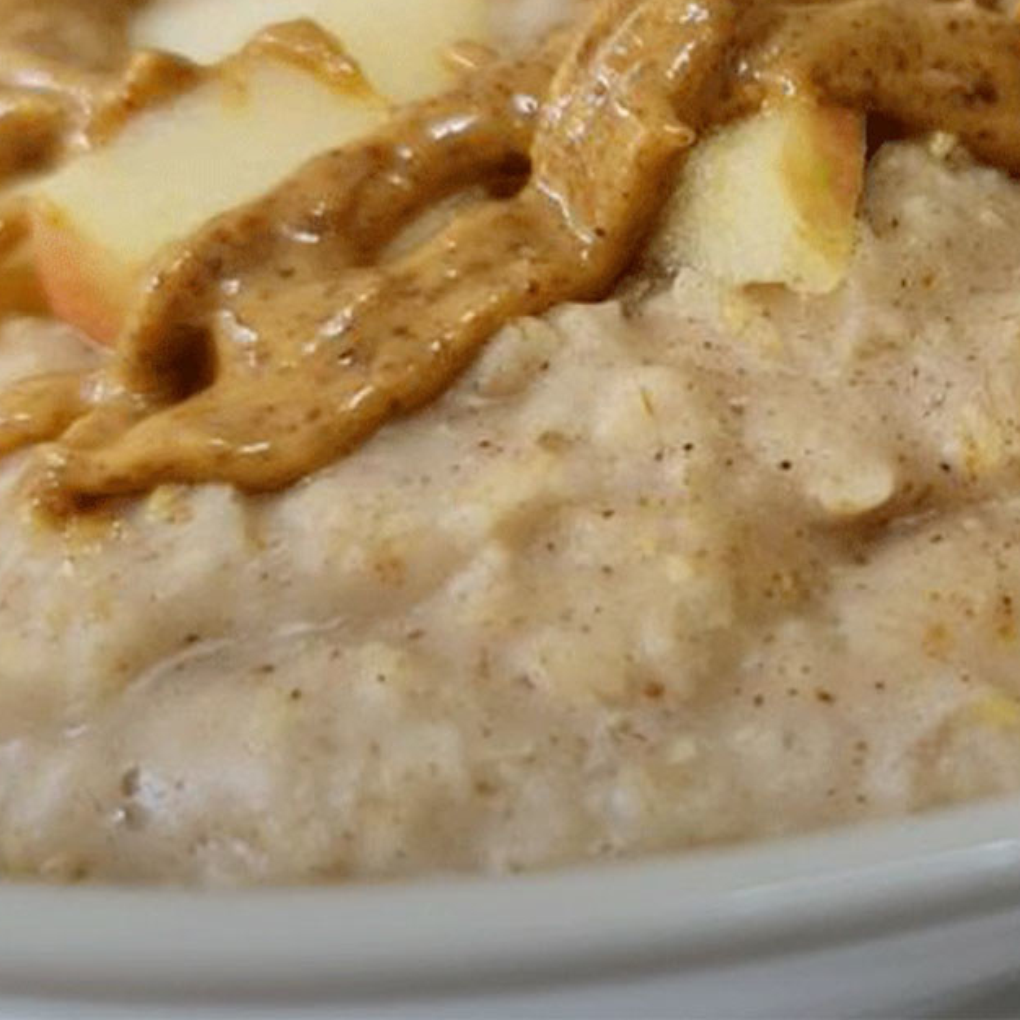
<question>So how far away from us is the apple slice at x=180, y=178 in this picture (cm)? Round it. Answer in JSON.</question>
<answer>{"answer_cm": 24}</answer>
